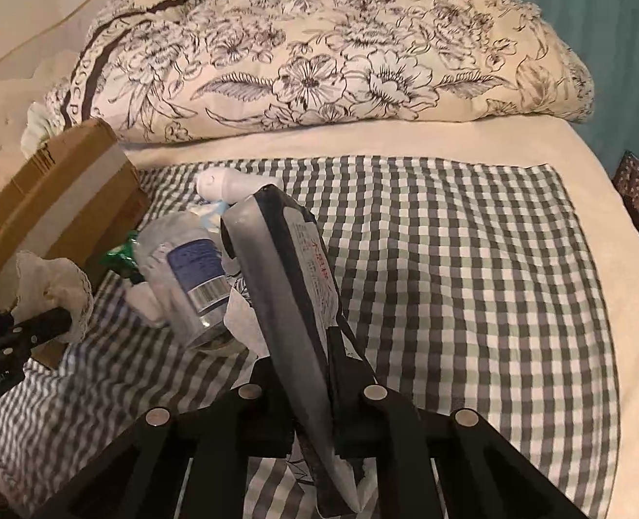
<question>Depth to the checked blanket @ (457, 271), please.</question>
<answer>23.5 centimetres.</answer>
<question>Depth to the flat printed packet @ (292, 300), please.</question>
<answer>7.5 centimetres.</answer>
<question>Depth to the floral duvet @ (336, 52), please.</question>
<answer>35.6 centimetres.</answer>
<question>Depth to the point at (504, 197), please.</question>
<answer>26.9 centimetres.</answer>
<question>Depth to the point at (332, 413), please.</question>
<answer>7.6 centimetres.</answer>
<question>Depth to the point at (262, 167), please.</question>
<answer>37.1 centimetres.</answer>
